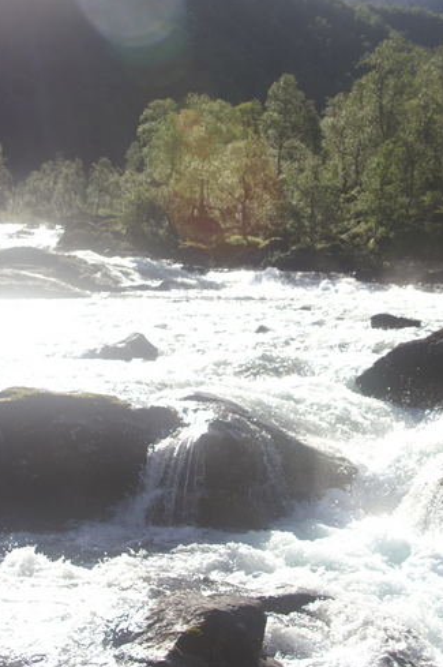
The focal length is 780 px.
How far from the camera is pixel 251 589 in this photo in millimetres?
16200

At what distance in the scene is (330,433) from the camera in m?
25.2

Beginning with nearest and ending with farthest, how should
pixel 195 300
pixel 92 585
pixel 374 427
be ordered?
1. pixel 92 585
2. pixel 374 427
3. pixel 195 300

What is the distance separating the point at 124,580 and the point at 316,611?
3.99m

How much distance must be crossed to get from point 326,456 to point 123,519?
231 inches

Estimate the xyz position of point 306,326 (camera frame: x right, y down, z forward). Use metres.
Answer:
(4.52, -0.38, 41.54)

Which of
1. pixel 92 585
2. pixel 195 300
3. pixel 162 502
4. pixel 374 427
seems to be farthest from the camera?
pixel 195 300

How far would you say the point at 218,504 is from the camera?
19924 mm

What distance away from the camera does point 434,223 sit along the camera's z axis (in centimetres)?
6875

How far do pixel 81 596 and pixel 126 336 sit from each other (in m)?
20.0

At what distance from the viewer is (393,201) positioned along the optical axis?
70.7 m

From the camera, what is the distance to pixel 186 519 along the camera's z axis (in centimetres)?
1986

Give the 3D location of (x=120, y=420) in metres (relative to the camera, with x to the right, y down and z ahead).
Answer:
(-2.69, 2.31, 21.49)

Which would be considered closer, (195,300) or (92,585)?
(92,585)

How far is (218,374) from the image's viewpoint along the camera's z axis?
31036mm

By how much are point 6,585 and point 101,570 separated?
74.9 inches

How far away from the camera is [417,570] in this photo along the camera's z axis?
680 inches

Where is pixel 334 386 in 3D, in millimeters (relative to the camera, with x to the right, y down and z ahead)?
(4313, 2002, 29756)

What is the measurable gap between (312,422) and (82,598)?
1171 cm

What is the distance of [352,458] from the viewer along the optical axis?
2296cm

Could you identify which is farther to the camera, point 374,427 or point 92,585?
point 374,427

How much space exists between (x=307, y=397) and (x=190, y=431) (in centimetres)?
806

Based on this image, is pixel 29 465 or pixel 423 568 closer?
pixel 423 568
